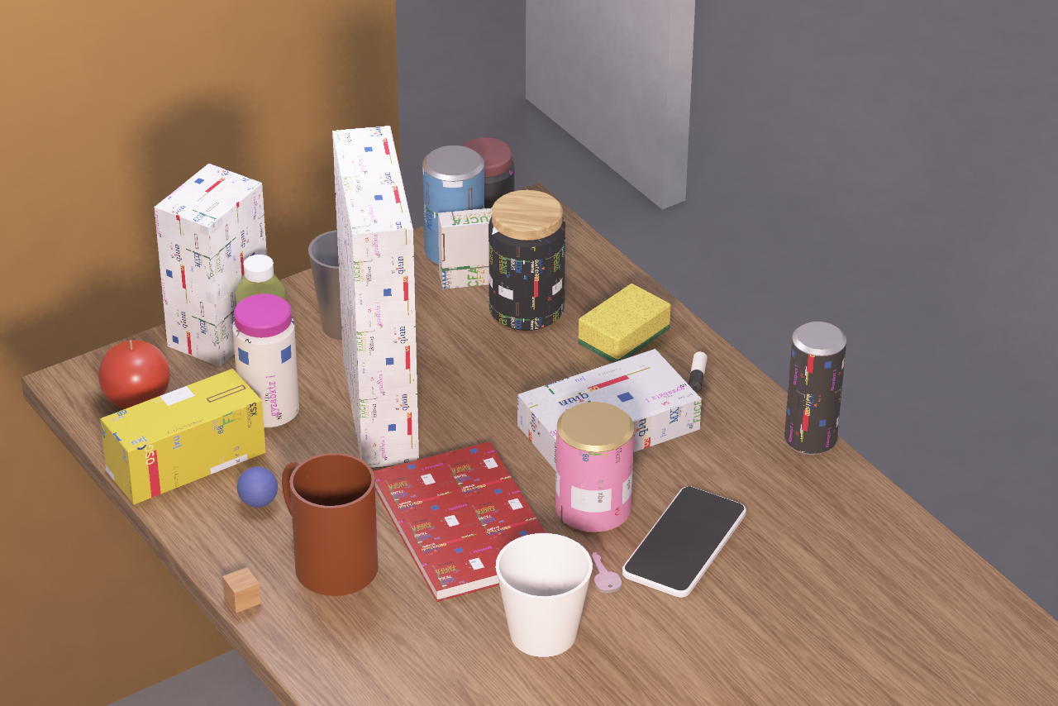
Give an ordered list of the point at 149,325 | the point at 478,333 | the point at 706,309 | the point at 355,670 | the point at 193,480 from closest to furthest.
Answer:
the point at 355,670, the point at 193,480, the point at 478,333, the point at 149,325, the point at 706,309

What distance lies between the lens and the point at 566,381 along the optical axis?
2.802m

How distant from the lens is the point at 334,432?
9.191 ft

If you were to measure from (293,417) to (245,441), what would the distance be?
0.248ft

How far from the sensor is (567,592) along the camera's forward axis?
2.492m

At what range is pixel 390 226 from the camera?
2590 millimetres

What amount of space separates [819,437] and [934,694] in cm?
34.2

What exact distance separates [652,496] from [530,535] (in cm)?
21.3

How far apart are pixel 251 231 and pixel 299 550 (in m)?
0.405

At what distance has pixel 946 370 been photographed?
426.1 centimetres

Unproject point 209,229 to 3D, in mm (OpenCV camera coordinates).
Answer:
(-320, -124, 2777)

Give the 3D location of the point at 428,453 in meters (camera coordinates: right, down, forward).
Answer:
(-0.101, 0.101, 2.777)

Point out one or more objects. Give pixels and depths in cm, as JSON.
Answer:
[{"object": "jar", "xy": [526, 259], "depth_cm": 287.2}, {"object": "box", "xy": [207, 258], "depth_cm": 280.0}]

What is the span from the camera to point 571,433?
2.630m

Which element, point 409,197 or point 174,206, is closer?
point 174,206

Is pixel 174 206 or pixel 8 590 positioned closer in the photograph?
pixel 174 206

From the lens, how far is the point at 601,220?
4572 millimetres

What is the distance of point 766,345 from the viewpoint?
14.138ft
